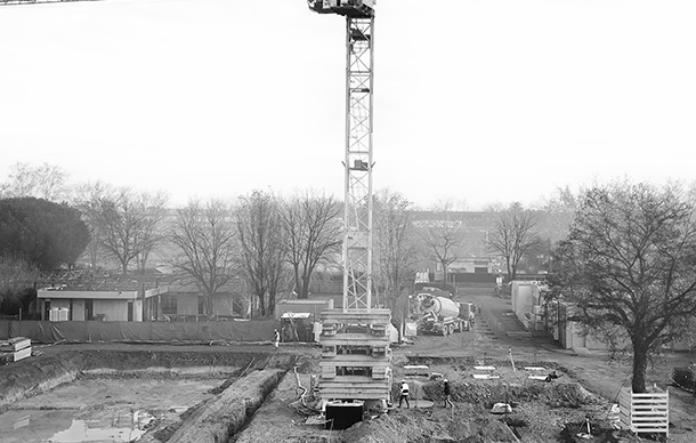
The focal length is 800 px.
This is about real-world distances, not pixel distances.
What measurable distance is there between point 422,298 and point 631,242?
29121 millimetres

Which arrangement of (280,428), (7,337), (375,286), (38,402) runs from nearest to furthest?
(280,428) < (38,402) < (7,337) < (375,286)

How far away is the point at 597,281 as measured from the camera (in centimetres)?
2767

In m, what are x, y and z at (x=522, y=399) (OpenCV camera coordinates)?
(6.75, 6.89, 30.60)

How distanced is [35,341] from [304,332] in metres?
15.3

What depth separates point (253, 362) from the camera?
4231 cm

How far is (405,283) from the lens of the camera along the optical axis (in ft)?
204

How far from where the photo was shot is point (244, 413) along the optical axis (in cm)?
2950

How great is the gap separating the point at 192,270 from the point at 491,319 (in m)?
22.5

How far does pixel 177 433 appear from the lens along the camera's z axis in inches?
1037

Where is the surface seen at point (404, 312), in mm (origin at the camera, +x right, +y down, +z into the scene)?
(3687, 5887, 51881)

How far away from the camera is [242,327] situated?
47.3 metres

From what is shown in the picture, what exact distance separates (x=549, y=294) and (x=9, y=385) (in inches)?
952

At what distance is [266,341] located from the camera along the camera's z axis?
46821 millimetres

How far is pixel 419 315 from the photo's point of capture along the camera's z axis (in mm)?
53591

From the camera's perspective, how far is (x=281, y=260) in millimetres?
60250

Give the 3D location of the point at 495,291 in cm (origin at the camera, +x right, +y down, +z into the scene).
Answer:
(1425, 677, 7641)

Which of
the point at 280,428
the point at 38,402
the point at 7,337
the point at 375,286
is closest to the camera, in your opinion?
the point at 280,428

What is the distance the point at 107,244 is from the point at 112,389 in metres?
46.6

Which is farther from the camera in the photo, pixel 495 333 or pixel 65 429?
pixel 495 333

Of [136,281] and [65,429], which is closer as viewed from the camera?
[65,429]

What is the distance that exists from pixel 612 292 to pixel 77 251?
4453 centimetres

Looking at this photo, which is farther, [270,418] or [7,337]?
[7,337]
